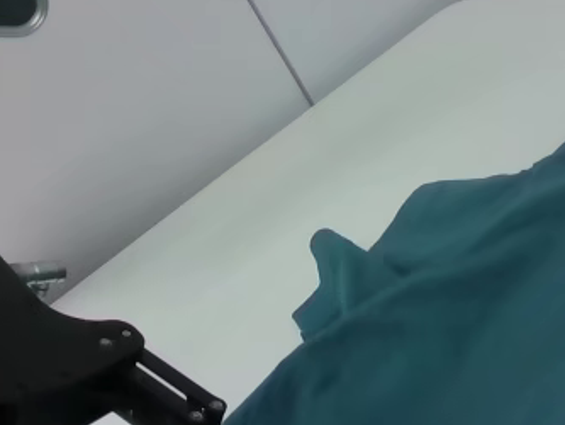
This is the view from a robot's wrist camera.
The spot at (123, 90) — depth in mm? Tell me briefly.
Looks like 821 millimeters.
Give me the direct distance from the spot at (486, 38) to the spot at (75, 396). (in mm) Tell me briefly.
Best guess: 516 millimeters.
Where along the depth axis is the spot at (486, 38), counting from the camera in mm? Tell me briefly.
Close to 773 millimeters.
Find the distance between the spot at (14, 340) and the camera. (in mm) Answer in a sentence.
It's about 355 millimeters away.
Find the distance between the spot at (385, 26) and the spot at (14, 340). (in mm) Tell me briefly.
585 millimeters or so.
